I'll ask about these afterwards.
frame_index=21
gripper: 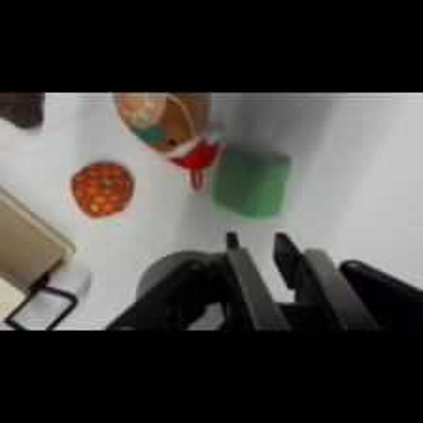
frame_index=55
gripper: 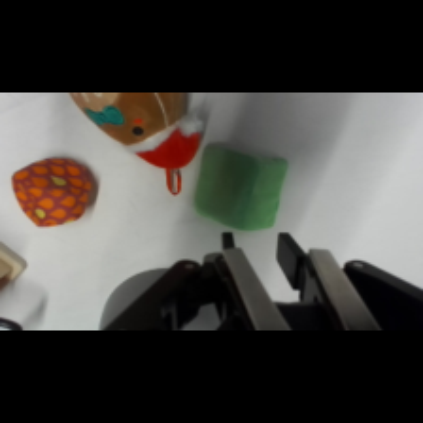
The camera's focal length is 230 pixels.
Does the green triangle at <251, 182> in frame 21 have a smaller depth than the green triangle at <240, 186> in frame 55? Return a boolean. False
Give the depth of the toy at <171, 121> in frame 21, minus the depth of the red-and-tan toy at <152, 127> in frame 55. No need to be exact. 4 centimetres
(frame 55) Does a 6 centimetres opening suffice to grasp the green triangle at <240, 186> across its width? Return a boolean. False
